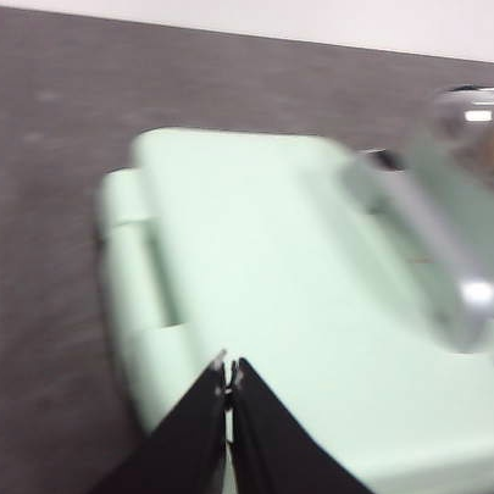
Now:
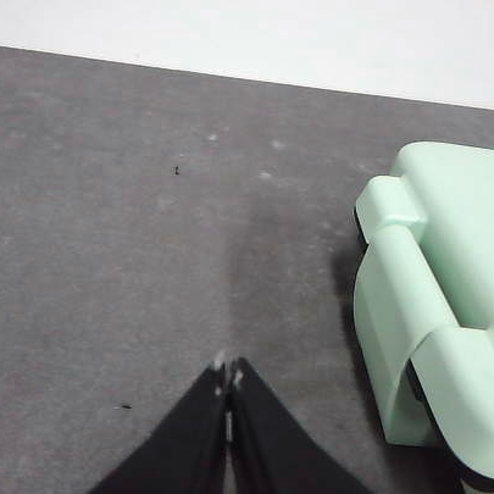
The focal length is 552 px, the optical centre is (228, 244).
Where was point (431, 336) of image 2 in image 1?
[140, 334]
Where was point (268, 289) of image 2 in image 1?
[34, 271]
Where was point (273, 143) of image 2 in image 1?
[41, 94]
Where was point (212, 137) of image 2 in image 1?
out of view
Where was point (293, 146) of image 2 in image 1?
[63, 98]
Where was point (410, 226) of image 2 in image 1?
[139, 224]
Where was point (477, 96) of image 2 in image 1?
[246, 24]
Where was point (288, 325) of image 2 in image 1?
[52, 305]
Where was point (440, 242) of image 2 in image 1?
[160, 240]
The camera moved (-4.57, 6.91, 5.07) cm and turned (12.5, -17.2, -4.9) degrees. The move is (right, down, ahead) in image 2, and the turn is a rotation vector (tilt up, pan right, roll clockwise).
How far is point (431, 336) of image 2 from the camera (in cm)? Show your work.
Same point in image 1: (140, 334)
Lens distortion: small
Corrected for the turn = (140, 334) rotated by (-12.5, 17.2, 4.9) degrees = (294, 463)
Disparity in x = 294 - 431 = -137 px
Pixels from centre = 294 - 228 = 66 px
Depth = (focal length × move right - pixels from centre × move ahead) / disparity = (552 × (-4.57) - 66 × 5.07) / (-137) = (-2522.64 - 334.62) / (-137) = -2857.26 / (-137) = 20.9 cm
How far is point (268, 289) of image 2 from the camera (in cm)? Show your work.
Same point in image 1: (34, 271)
Lens distortion: small
Corrected for the turn = (34, 271) rotated by (-12.5, 17.2, 4.9) degrees = (198, 381)
Disparity in y = 381 - 289 = 92 px
Pixels from centre = 381 - 244 = 137 px
Depth = (focal length × move down - pixels from centre × move ahead) / disparity = (552 × 6.91 - 137 × 5.07) / 92 = (3814.32 - 694.59) / 92 = 3119.73 / 92 = 33.9 cm
